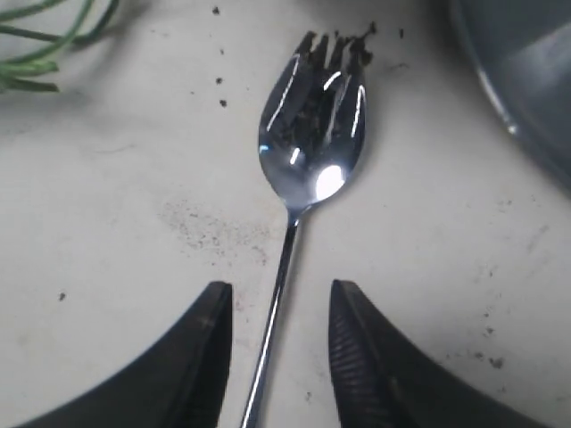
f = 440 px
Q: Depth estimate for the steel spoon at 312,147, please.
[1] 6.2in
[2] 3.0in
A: 1
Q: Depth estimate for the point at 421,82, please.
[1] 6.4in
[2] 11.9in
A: 1
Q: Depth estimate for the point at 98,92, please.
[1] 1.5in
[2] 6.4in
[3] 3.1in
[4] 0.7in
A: 2
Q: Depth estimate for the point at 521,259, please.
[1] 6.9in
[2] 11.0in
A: 1
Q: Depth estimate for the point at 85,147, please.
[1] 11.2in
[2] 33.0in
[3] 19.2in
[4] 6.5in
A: 4
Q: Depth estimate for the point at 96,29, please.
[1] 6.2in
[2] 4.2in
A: 1
